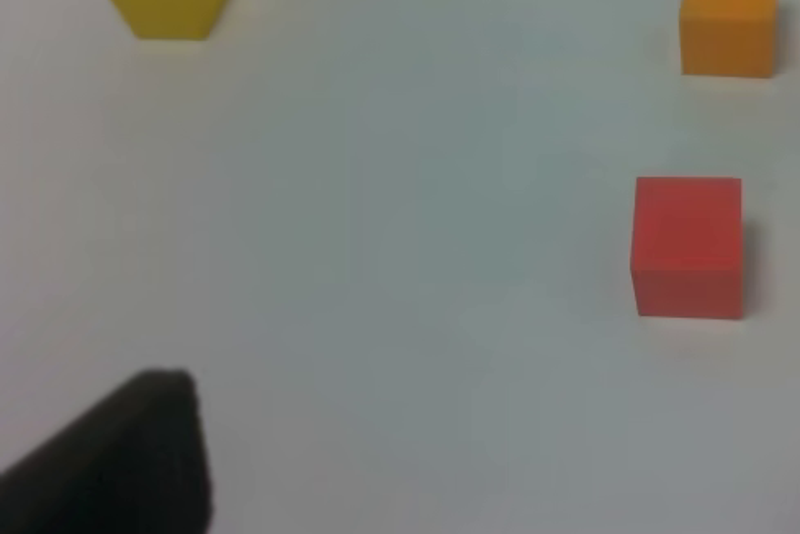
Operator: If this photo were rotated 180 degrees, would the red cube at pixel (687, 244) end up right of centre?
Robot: no
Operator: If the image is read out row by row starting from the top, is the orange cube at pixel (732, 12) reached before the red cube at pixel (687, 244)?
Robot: yes
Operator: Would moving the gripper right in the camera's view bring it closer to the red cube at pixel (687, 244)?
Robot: yes
